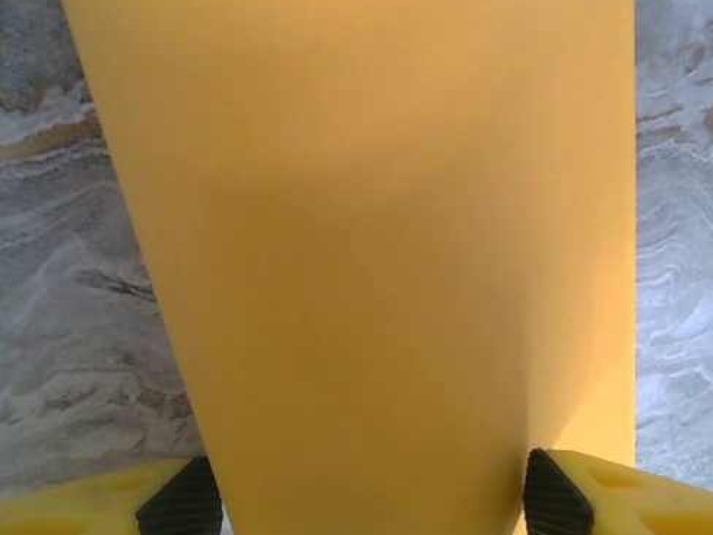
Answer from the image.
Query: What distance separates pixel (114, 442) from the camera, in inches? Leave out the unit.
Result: 3.3
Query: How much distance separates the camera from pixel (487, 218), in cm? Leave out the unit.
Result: 8.8
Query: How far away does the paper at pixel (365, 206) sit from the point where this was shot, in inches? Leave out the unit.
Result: 3.1
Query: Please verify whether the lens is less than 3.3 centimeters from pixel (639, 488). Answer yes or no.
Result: No.
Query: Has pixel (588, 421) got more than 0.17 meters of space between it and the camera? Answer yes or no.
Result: No.
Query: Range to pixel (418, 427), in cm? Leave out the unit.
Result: 9.4
